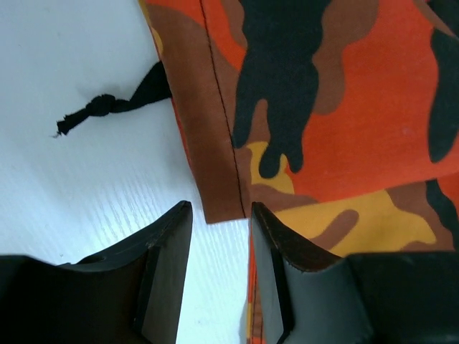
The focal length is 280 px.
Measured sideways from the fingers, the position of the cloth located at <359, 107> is 0.074 m right.
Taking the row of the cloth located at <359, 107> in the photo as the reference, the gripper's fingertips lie below it.
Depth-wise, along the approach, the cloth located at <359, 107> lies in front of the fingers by 0.040 m.
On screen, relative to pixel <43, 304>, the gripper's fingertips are higher.
